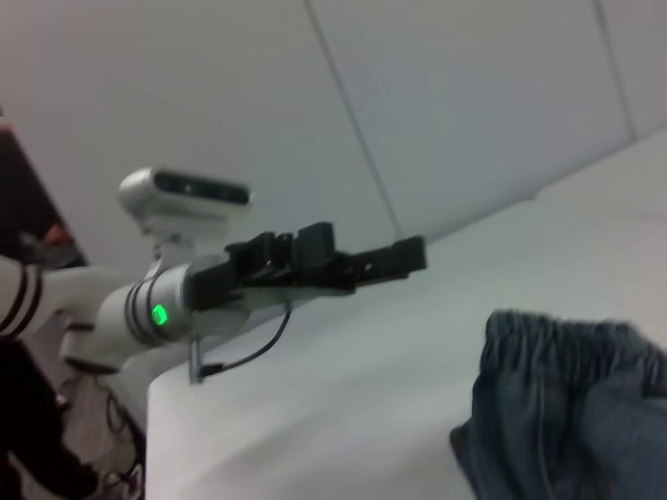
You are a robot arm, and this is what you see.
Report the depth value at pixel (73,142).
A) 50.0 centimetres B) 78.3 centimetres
B)
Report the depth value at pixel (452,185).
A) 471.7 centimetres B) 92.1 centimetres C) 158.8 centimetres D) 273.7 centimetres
B)
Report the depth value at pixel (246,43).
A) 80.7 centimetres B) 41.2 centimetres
A)
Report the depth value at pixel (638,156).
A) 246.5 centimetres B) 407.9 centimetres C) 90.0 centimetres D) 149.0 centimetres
C)
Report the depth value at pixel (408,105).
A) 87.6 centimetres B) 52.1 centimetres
A)
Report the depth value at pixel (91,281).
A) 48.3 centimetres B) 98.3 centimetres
A)
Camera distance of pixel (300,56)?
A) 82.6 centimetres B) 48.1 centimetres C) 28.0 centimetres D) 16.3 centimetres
A)
